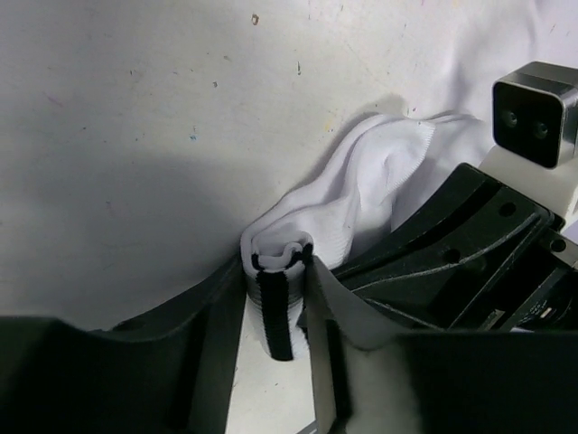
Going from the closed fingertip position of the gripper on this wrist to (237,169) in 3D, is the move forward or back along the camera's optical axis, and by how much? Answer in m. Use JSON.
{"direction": "back", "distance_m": 0.021}

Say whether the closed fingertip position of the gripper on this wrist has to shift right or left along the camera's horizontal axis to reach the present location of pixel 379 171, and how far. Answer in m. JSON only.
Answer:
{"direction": "right", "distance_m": 0.054}

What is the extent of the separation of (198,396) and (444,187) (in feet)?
0.541

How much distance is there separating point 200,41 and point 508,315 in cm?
18.2

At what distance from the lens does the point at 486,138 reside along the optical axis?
23.9 centimetres

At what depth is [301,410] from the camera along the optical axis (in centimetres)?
29.4

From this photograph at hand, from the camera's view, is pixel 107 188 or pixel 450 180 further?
pixel 450 180

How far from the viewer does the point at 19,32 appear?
0.233ft

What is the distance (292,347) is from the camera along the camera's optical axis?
6.63 inches

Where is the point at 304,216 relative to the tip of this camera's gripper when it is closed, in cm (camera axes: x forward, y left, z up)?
(0.3, -1.3, 1.9)

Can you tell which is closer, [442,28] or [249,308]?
[249,308]

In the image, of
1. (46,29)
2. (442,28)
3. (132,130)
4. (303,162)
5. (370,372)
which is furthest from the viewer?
(442,28)

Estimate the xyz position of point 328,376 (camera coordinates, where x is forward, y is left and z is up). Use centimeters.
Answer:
(7.1, -0.8, -3.2)

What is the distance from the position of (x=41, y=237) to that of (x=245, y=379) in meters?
0.147

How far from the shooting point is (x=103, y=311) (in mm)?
115

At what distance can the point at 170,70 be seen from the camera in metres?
0.095

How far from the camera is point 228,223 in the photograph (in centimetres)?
13.8

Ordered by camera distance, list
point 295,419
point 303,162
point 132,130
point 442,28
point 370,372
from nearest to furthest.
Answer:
1. point 370,372
2. point 132,130
3. point 303,162
4. point 442,28
5. point 295,419

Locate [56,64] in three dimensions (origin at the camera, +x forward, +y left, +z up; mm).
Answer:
(77, 51, 34)

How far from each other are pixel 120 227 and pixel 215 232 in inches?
1.45

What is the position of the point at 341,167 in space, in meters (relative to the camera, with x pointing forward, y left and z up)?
(0.165, -0.025, 0.024)

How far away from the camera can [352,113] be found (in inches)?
6.32

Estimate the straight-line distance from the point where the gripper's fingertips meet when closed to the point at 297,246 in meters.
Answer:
0.013

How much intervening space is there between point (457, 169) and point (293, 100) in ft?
0.368

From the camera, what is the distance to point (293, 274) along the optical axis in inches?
5.45

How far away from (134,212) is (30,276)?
0.103 feet

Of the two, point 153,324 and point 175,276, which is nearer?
point 153,324
